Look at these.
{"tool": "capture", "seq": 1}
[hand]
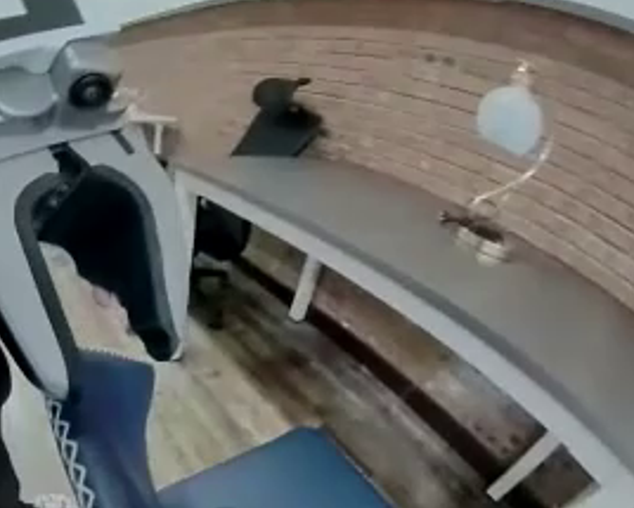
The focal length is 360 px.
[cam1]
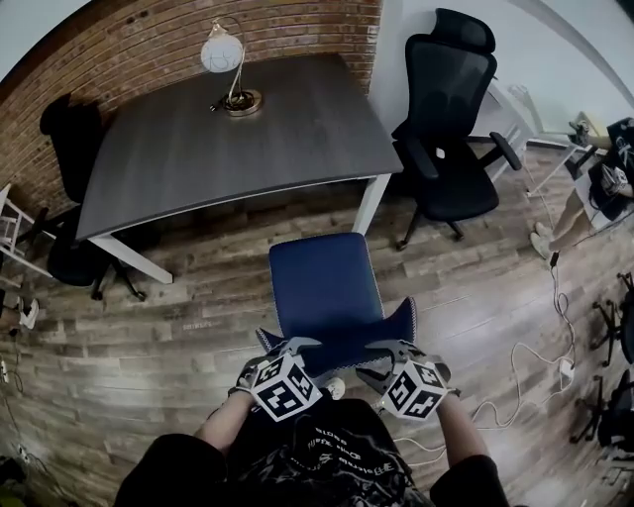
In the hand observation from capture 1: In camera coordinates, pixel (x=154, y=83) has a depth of 2.41 meters.
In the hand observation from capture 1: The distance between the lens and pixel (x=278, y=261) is 1.88 meters.
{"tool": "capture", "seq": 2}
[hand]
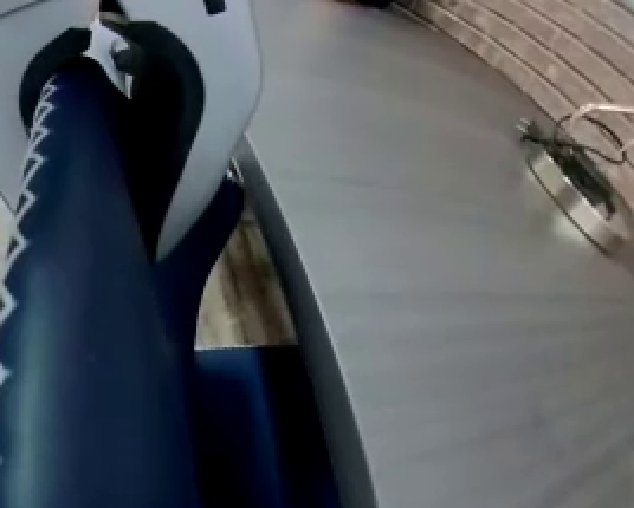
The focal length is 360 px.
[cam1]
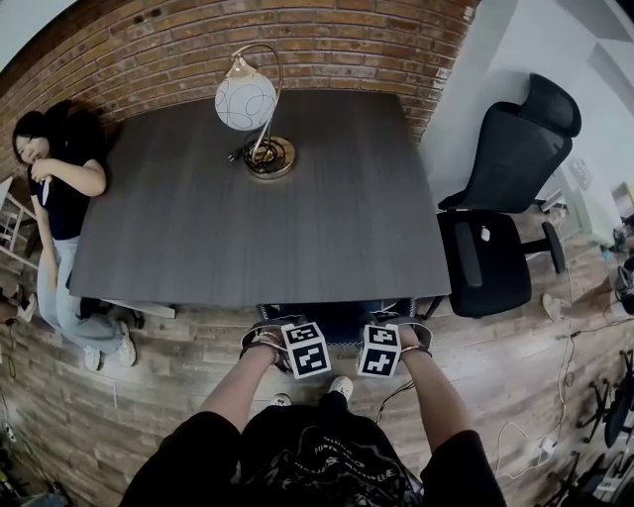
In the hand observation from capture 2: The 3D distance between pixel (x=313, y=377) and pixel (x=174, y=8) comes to 0.14 meters.
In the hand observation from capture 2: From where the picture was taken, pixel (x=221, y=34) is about 0.10 meters away.
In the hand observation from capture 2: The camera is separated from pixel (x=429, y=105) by 0.42 meters.
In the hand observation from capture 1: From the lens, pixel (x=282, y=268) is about 1.86 meters away.
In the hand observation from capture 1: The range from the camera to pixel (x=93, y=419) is 0.10 meters.
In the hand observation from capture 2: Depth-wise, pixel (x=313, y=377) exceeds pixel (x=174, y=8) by 0.06 meters.
